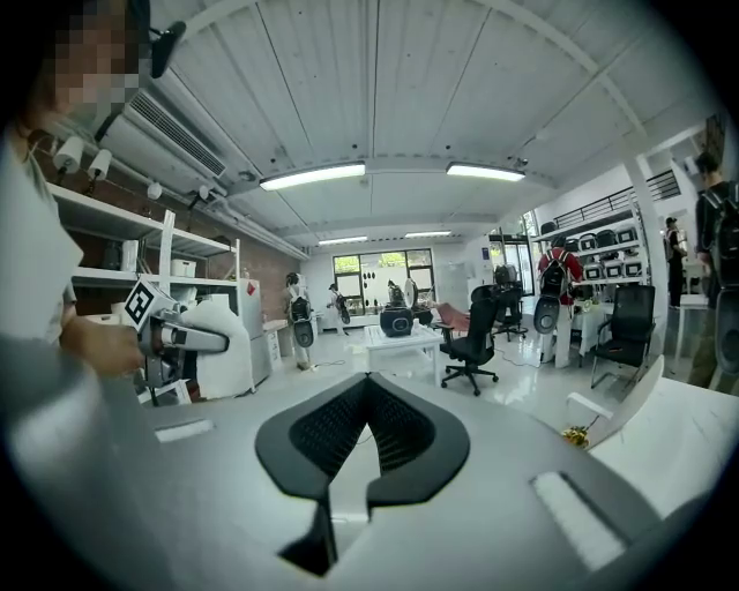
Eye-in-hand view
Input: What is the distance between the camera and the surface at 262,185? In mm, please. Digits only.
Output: 1621
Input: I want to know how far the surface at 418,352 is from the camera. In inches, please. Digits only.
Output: 61.0
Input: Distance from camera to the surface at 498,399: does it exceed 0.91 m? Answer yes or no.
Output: yes
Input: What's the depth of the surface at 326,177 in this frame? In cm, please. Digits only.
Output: 173.0
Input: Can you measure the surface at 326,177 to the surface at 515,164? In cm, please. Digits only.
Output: 270.4
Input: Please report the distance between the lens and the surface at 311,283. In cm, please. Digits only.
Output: 466.0
